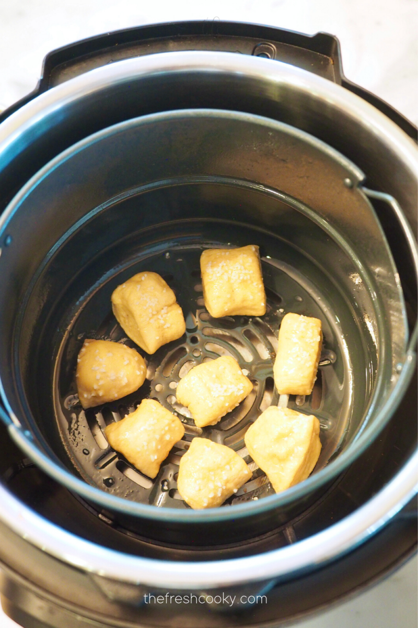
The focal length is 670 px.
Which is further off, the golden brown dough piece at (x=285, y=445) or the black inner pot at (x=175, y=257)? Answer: The black inner pot is farther.
